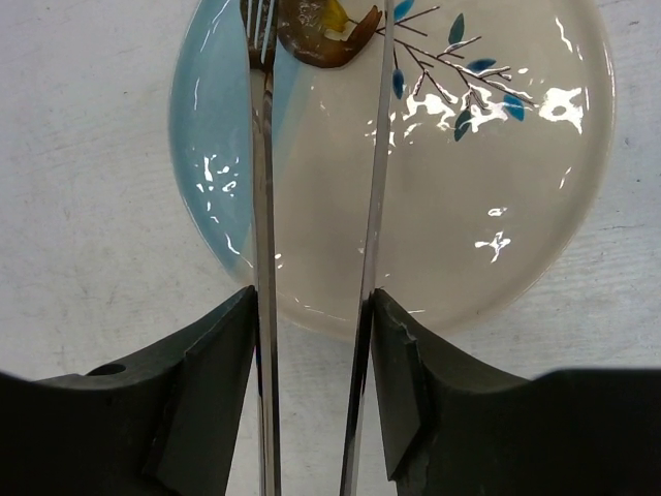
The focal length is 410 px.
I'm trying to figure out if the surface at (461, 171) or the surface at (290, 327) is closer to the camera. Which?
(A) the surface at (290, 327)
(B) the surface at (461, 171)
B
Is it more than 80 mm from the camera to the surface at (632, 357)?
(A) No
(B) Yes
B
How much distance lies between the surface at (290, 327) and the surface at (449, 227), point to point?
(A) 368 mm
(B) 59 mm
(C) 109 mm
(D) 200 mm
C
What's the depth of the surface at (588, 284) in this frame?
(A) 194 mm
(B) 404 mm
A
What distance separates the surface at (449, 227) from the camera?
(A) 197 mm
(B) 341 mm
A
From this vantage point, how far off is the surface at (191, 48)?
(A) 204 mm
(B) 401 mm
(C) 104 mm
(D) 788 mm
A
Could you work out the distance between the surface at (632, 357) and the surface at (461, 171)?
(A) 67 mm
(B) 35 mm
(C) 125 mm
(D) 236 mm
C
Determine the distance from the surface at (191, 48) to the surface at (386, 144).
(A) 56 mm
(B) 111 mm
B
